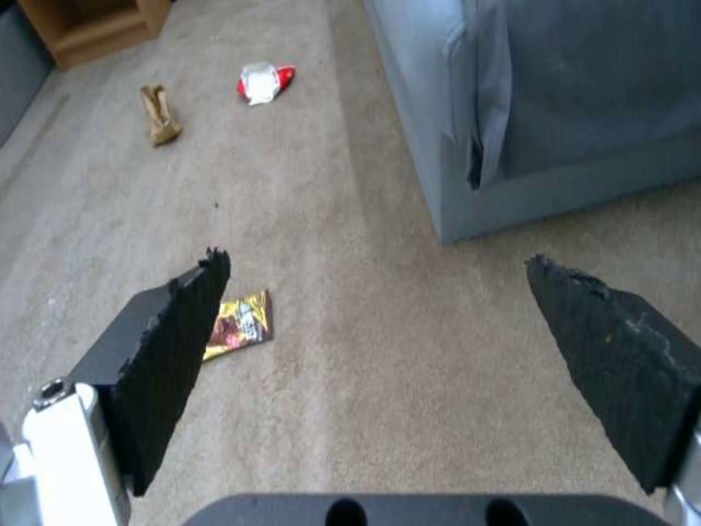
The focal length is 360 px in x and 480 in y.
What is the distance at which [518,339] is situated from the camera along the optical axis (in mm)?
474

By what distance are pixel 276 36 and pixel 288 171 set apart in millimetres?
589

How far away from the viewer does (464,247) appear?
0.570 m

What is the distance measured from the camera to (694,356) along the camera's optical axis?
0.075m

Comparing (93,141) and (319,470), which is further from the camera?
(93,141)

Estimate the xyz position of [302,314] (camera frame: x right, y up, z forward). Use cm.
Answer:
(-7.6, -6.0, 56.8)

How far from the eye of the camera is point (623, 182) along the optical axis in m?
0.523

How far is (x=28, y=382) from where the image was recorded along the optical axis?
0.613 meters

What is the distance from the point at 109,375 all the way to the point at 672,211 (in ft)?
2.280

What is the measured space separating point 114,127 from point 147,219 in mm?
447

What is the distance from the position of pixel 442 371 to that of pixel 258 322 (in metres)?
0.290

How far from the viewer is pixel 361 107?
0.845 meters

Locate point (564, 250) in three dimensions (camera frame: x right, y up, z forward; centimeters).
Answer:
(32.0, 1.6, 52.6)

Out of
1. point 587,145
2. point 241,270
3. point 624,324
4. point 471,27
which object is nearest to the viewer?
point 624,324

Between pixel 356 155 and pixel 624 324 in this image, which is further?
pixel 356 155

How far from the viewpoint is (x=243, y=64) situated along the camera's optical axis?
1.111 m

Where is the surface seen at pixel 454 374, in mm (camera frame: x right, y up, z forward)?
(138, -109, 468)

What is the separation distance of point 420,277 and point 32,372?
683 millimetres

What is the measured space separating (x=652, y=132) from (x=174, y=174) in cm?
90.2

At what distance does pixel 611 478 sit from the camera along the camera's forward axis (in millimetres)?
375

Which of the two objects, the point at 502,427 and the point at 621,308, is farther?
the point at 502,427

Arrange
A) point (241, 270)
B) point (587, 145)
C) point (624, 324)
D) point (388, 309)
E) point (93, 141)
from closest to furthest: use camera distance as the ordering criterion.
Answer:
point (624, 324)
point (587, 145)
point (388, 309)
point (241, 270)
point (93, 141)

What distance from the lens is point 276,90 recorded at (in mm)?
948
